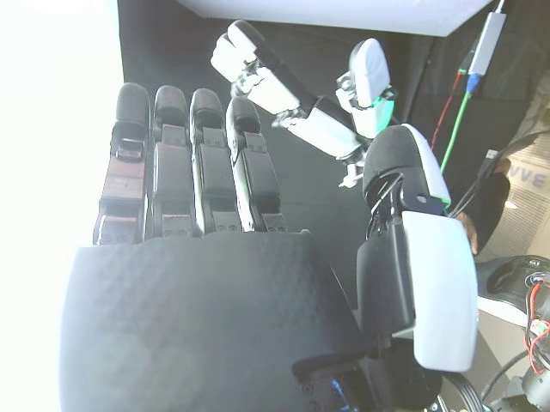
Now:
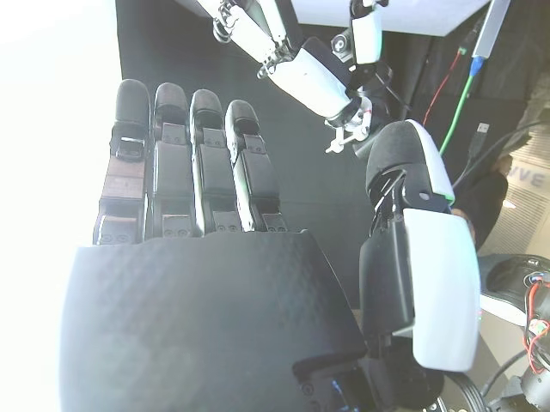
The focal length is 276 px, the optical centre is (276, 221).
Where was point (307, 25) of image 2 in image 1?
[308, 25]
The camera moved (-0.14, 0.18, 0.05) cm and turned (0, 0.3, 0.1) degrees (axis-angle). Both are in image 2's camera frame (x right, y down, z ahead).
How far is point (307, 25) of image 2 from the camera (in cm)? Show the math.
Same point in image 1: (308, 25)
Lens distortion: too large to triangulate
Depth by eye ≈ 66.6 cm
